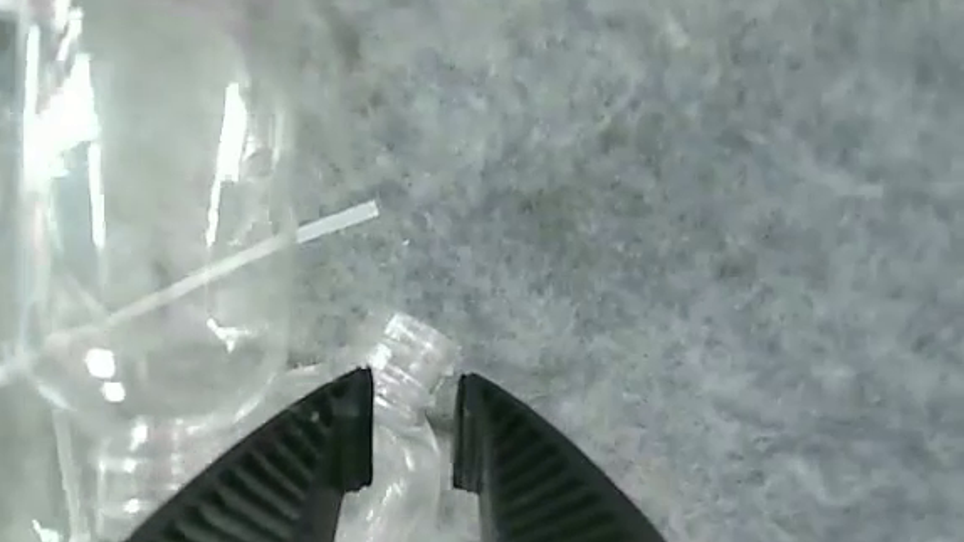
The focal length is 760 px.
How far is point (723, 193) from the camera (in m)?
0.144
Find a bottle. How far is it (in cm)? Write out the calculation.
Location: (155, 36)
Endpoints: (20, 206), (291, 209)
Span in pixels = √((291 − 20)² + (209 − 206)²) = 271 px
True span ≈ 5.7 cm
Depth = focal length × true span / span in pixels = 760 × 5.7 / 271 = 16.0 cm
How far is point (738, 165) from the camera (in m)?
0.143
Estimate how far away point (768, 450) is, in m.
0.154
